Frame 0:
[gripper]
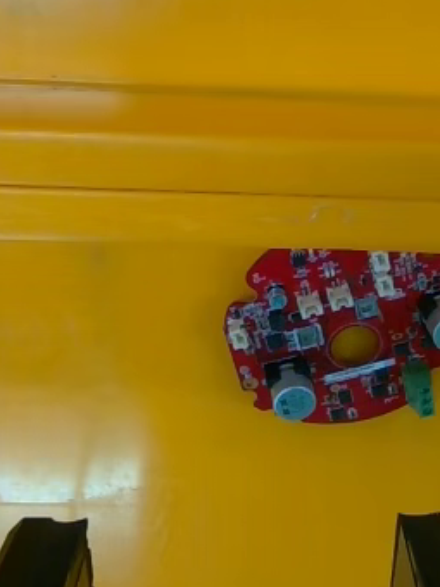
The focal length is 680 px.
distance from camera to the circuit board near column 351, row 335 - 26.2 centimeters
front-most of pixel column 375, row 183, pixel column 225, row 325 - pixel column 375, row 183
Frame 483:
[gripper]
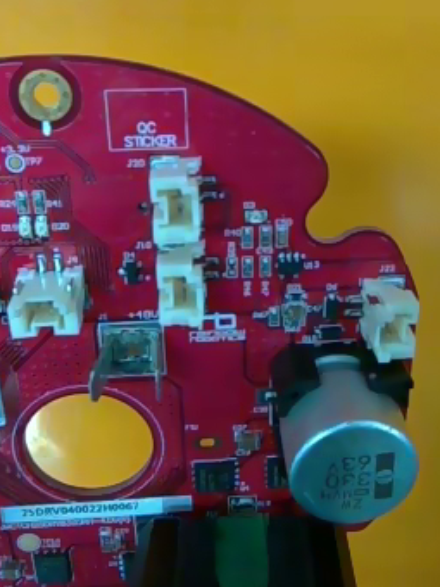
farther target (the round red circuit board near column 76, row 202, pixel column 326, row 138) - pixel column 326, row 138
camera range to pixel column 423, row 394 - 18.3 centimeters
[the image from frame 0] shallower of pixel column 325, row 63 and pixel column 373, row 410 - pixel column 325, row 63
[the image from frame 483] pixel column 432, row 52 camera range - 14.5 centimeters
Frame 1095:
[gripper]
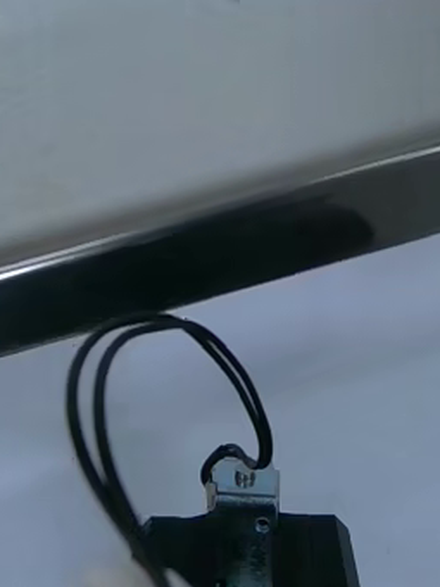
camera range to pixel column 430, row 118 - 11.3 centimeters
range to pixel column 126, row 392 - 12.6 centimeters
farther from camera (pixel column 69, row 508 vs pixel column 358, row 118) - pixel column 69, row 508
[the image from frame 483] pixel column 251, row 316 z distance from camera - 9.6 centimeters
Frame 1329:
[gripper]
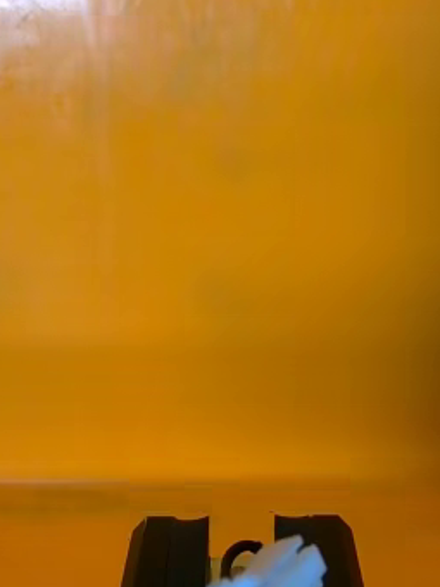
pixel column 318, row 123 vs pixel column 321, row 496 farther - pixel column 321, row 496
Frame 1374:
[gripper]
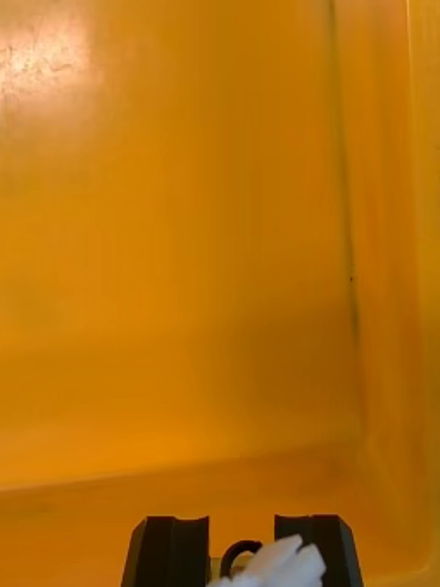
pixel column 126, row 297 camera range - 24.6 centimeters
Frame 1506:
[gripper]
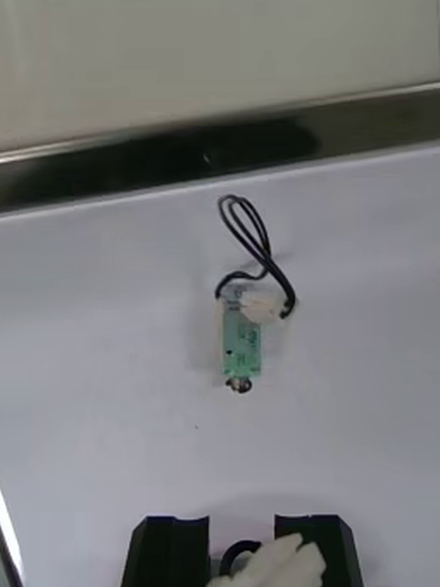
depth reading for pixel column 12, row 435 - 18.7 centimeters
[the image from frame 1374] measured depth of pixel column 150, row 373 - 25.6 centimeters
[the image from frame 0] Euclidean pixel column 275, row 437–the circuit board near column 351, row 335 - 5.6 centimeters
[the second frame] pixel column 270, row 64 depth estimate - 14.7 centimeters
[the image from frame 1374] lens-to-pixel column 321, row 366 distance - 25.8 centimeters
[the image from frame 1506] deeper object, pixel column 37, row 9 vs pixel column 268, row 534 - pixel column 268, row 534
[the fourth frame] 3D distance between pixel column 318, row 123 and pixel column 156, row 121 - 4.8 centimeters
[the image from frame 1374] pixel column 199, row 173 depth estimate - 23.2 centimeters
